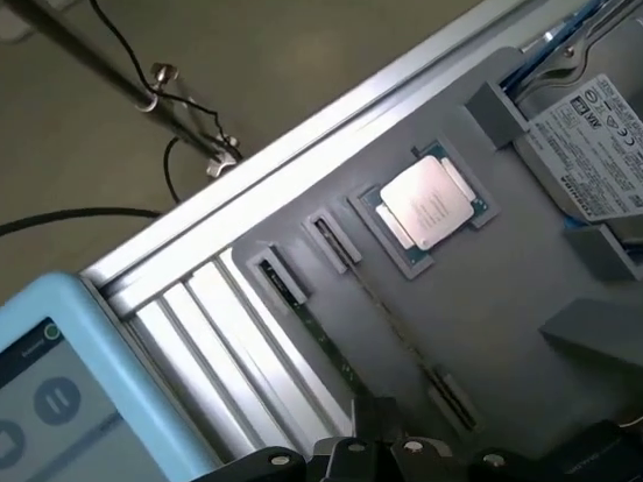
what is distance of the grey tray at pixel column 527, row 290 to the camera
25.8 cm.

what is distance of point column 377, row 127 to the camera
27.0 cm.

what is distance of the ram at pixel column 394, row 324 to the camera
25.6 cm.

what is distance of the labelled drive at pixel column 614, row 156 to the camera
18.8 cm.

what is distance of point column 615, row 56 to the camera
15.5 cm.

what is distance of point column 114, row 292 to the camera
27.1 cm.

